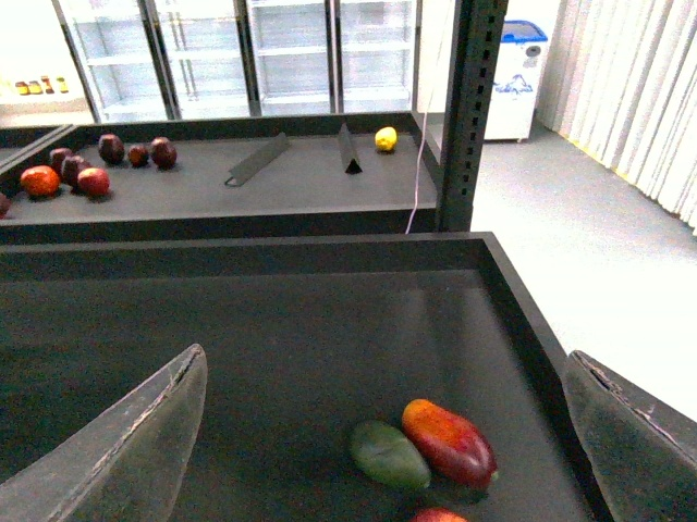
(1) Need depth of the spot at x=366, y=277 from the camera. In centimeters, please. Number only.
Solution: 82.7
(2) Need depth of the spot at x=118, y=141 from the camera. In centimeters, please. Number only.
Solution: 135.6
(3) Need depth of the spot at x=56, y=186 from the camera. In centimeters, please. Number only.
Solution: 118.0
